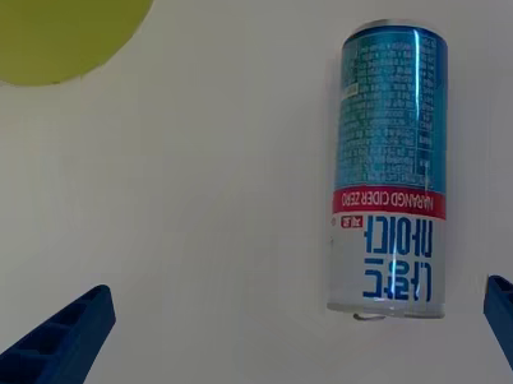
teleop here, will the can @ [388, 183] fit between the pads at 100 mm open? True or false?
true
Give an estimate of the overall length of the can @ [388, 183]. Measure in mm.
approx. 129 mm
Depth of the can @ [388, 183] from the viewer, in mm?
approx. 213 mm
